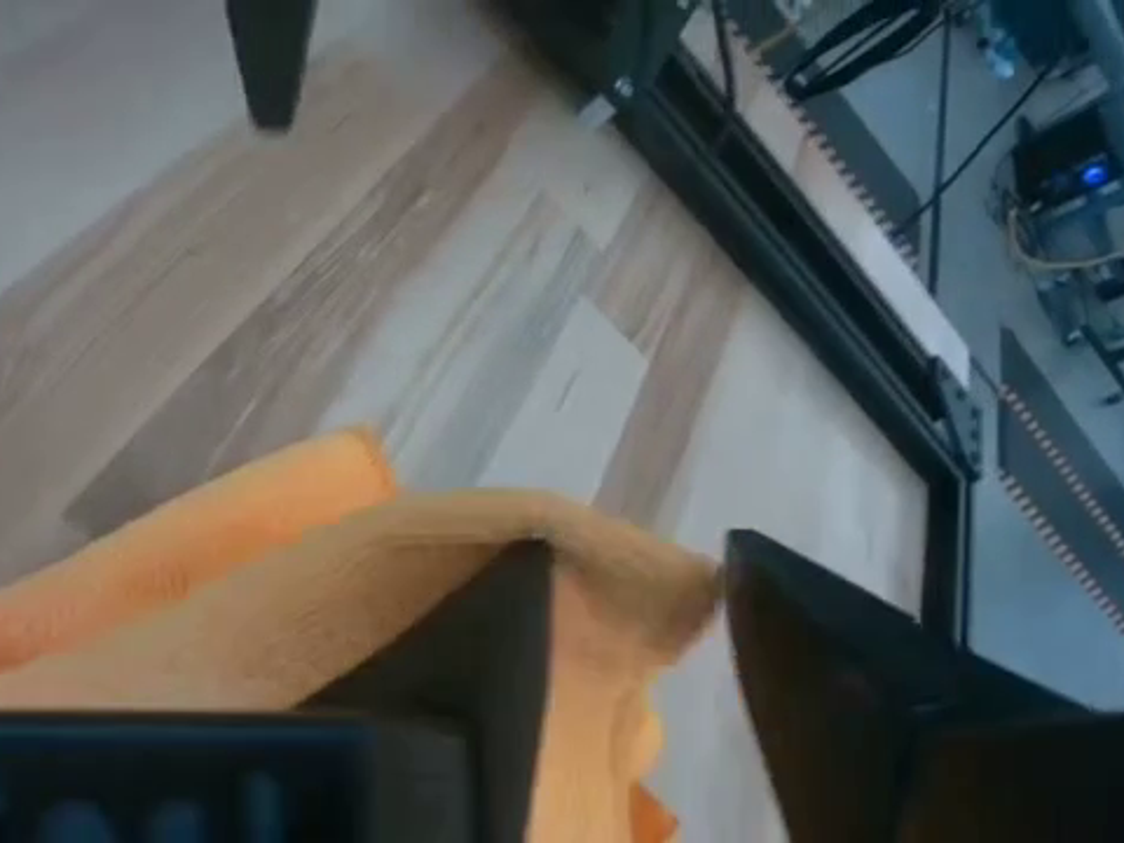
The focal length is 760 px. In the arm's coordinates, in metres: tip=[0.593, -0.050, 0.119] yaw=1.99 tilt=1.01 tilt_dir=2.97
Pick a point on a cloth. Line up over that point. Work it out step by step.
Cloth: pixel (265, 619)
Where the gripper would land: (640, 556)
Gap right in the picture ≈ -0.038 m
Gap up in the picture ≈ -0.008 m
Picture right, in the arm's axes = (cos(yaw), sin(yaw)) = (cos(1.99), sin(1.99)) = (-0.407, 0.913)
Picture up, in the arm's axes = (-sin(yaw), cos(yaw)) = (-0.913, -0.407)
Move = gap right * picture right + gap up * picture up = -0.038 * (-0.407, 0.913) + (-0.008) * (-0.913, -0.407) = (0.023, -0.031) m
Target = tip + move = (0.593, -0.050) + (0.023, -0.031) = (0.616, -0.081) m
Length of the move = sqrt(0.023^2 + (-0.031)^2) = 0.039 m
Already lined up (within 0.02 m)? 0.039 >= 0.02, so no
